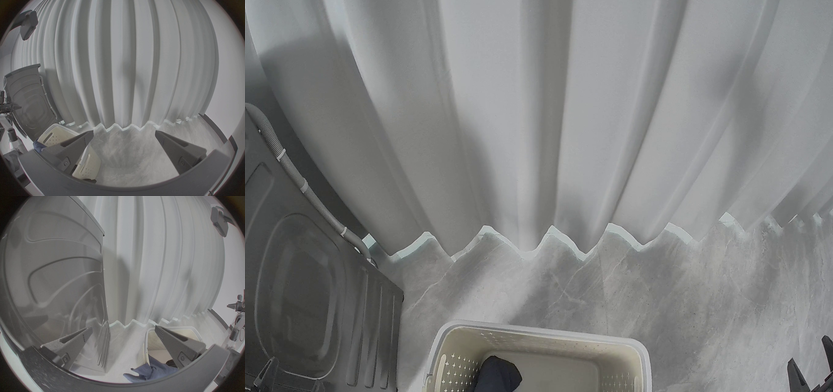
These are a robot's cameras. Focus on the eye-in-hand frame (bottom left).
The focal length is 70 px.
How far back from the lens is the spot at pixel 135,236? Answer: 35.7 cm
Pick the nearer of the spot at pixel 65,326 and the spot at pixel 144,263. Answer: the spot at pixel 65,326
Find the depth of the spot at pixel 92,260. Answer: 19.8 cm
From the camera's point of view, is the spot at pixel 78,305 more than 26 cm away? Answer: no
